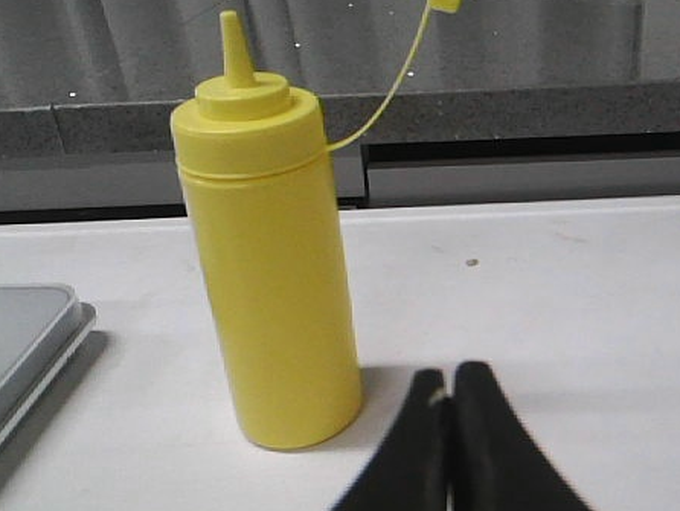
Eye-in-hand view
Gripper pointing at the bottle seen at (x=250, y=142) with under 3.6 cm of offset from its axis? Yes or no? no
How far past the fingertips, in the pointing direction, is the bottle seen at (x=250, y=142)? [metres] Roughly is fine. 0.19
